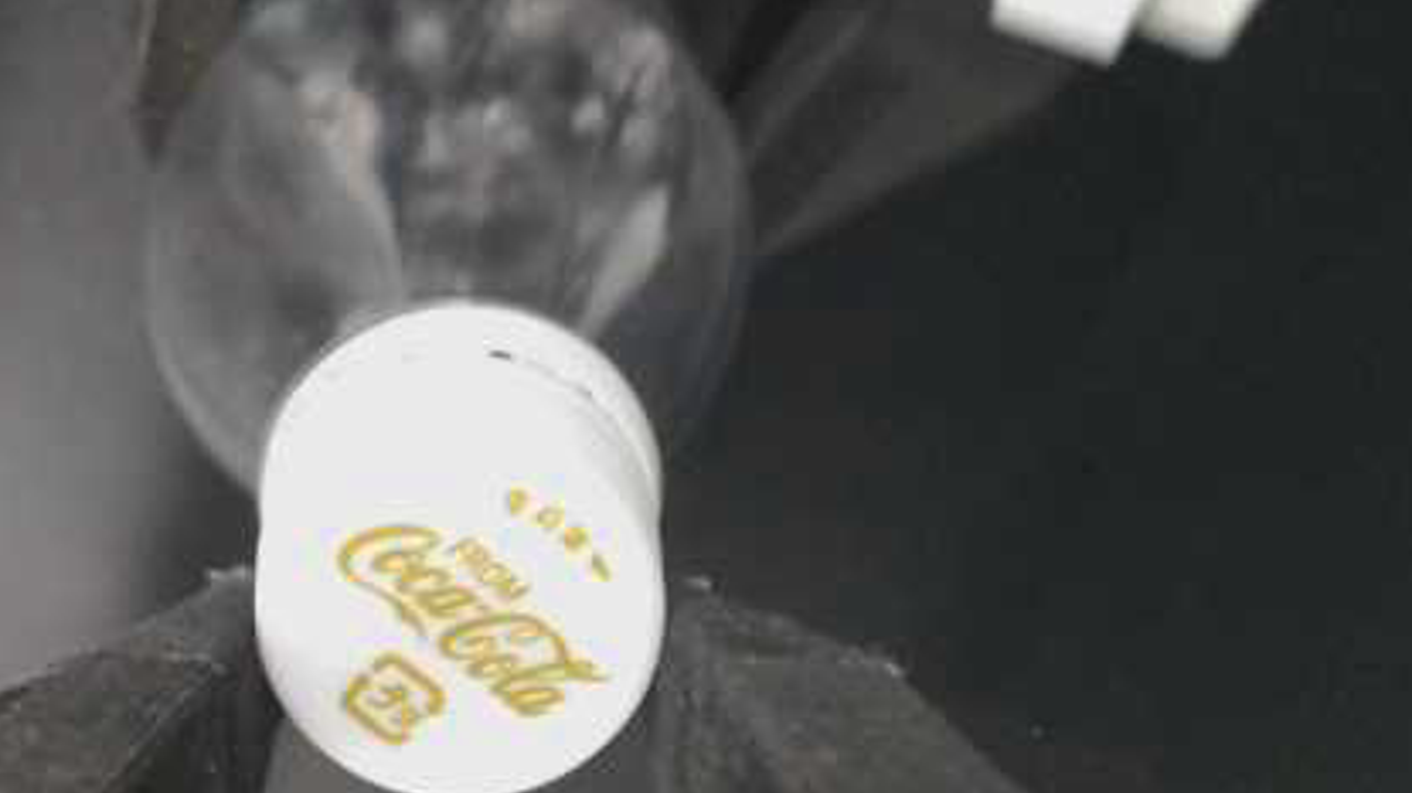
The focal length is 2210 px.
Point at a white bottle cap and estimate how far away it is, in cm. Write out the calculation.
Pixel: (461, 604)
Edge pixels: (260, 551), (658, 551)
Apparent size = 658 - 260 = 398 px
Physical size ~ 3.2 cm
Depth = focal length * physical size / apparent size = 2210 * 3.2 / 398 = 17.8 cm
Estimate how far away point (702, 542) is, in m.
0.389
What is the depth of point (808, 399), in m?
0.378
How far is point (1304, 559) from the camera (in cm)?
39.0
